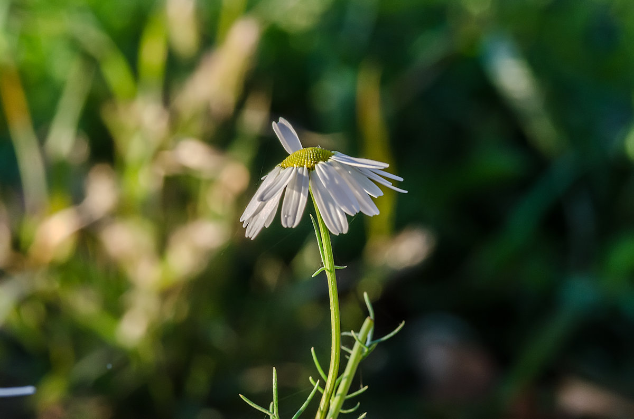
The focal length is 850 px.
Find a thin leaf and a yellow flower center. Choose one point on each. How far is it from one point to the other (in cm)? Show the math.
Thin leaf: at (318, 239), depth ~ 16.3 cm
Yellow flower center: at (307, 158), depth ~ 15.6 cm
Gap in the image plane ~ 1.6 cm
Depth gap = 16.3 - 15.6 = 0.7 cm
Total distance = sqrt(gap in the image plane**2 + depth gap**2) = sqrt(1.6**2 + 0.7**2) = 1.7 cm
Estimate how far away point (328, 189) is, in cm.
15.0
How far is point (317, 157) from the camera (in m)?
0.157
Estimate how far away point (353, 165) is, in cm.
15.7
